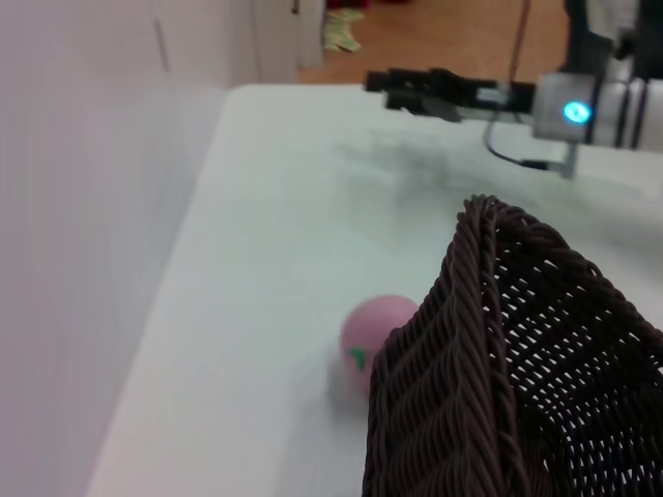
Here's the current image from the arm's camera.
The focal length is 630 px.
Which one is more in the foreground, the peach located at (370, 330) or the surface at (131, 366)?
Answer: the peach located at (370, 330)
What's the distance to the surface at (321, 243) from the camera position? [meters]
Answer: 0.559 m
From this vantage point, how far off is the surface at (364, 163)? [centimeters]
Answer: 65.0 cm
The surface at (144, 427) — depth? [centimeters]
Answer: 42.4 cm
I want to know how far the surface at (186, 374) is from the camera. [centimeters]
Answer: 45.6 cm
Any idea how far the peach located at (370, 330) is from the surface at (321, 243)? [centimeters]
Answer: 17.5 cm
